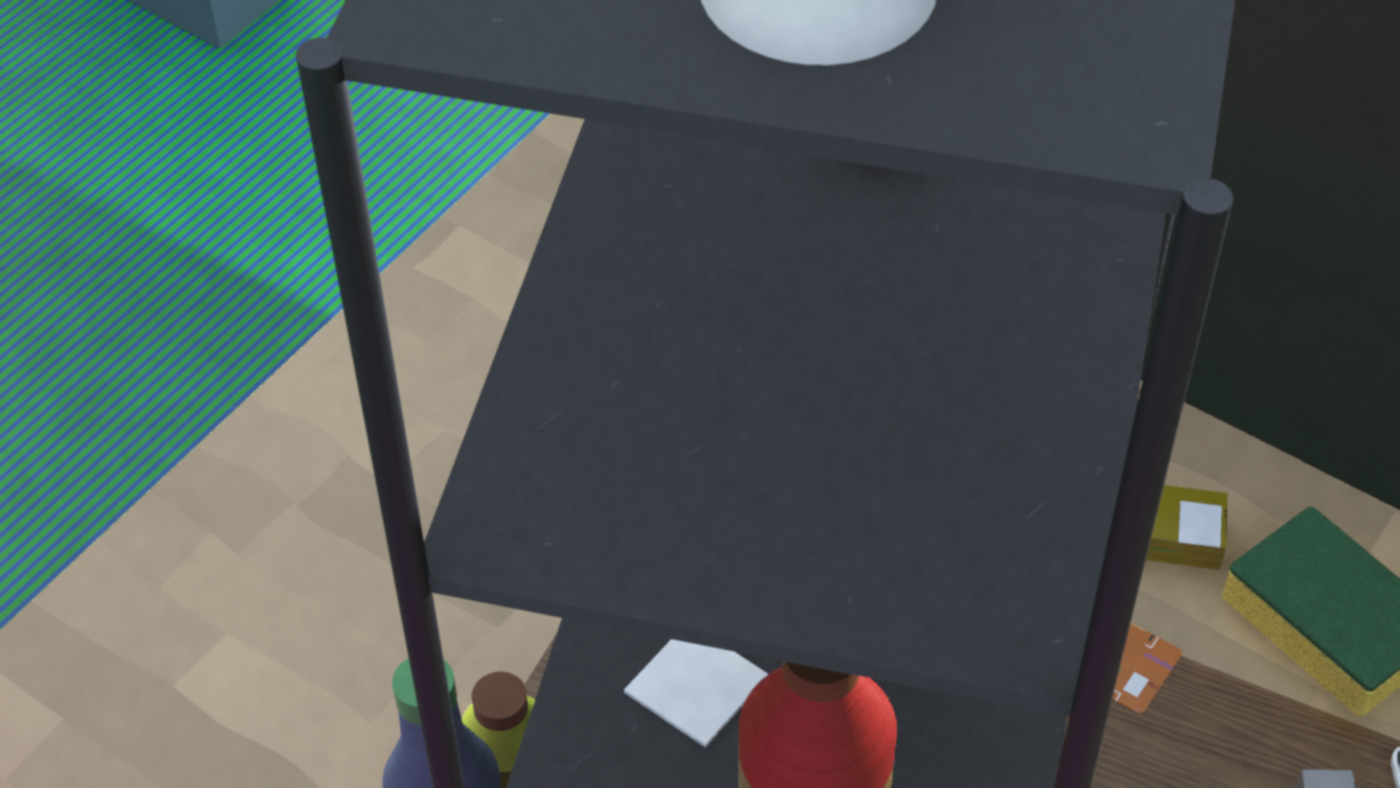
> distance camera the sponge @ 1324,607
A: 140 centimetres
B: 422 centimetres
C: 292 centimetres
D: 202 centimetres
A
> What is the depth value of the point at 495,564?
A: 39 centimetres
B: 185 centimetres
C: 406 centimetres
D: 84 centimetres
D
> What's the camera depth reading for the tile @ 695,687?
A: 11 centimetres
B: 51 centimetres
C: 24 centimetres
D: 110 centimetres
D
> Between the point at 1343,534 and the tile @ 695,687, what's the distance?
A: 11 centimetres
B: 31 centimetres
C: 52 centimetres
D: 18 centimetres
C
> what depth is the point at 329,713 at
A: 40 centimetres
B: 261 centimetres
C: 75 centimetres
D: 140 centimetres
D
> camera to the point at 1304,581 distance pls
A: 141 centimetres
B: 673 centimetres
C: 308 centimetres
A
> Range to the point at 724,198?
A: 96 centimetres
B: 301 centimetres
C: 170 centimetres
A
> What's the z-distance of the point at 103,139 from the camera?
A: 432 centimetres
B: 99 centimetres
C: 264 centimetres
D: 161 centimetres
C
